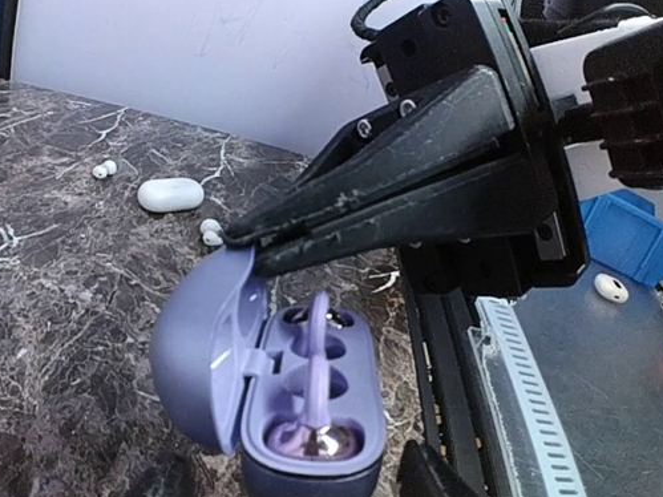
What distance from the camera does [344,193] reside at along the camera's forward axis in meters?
0.103

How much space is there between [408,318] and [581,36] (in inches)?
11.90

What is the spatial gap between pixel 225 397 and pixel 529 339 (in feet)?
1.309

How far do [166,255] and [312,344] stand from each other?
0.941ft

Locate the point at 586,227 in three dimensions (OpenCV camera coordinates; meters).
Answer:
(0.413, -0.029, 0.659)

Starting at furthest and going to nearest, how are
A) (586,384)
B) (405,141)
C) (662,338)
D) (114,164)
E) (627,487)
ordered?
(662,338), (114,164), (586,384), (627,487), (405,141)

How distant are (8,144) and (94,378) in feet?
1.171

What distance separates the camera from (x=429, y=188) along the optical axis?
4.31 inches

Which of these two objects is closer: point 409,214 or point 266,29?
point 409,214

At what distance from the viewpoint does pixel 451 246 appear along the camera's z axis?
6.36 inches

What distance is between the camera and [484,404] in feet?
1.035

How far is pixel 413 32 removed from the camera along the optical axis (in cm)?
13.6

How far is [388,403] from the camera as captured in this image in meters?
0.295

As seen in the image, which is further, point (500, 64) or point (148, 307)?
point (148, 307)

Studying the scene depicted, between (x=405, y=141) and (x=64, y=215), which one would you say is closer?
(x=405, y=141)

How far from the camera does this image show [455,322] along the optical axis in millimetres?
404

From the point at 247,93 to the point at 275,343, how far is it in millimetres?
662

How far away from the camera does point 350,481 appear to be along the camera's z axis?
70mm

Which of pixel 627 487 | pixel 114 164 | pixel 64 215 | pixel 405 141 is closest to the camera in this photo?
pixel 405 141

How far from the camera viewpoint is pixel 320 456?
0.072 m

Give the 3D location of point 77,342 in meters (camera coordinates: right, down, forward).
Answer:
(-0.156, 0.060, 0.248)

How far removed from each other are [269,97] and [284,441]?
2.249ft

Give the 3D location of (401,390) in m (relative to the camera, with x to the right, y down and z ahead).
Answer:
(0.050, 0.099, 0.309)
